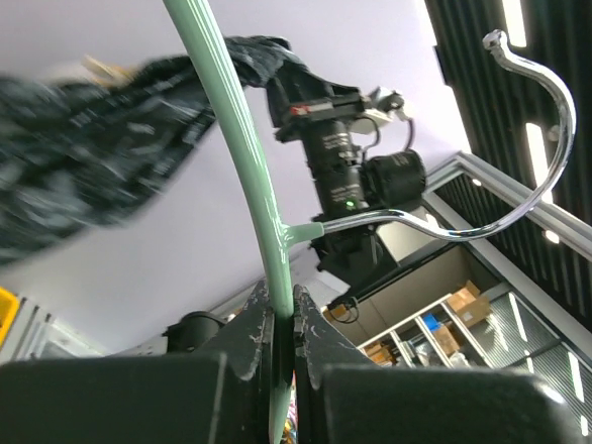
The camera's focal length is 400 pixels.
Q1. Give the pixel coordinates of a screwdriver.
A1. I can't tell, because I don't see any screwdriver.

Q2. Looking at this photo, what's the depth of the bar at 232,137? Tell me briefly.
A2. About 8.9 cm.

